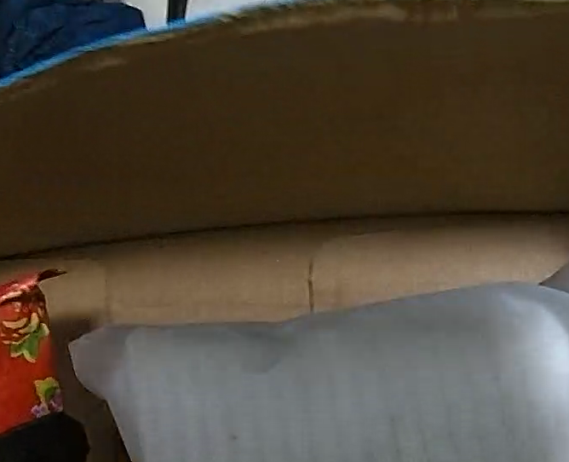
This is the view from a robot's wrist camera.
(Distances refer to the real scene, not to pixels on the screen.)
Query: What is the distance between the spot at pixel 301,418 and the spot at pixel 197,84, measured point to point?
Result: I'd say 6.0 centimeters.
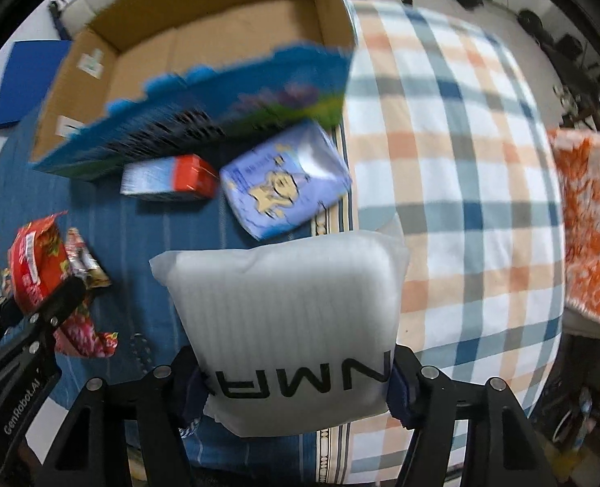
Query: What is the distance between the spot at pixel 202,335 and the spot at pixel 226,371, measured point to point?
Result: I'd say 1.5 centimeters.
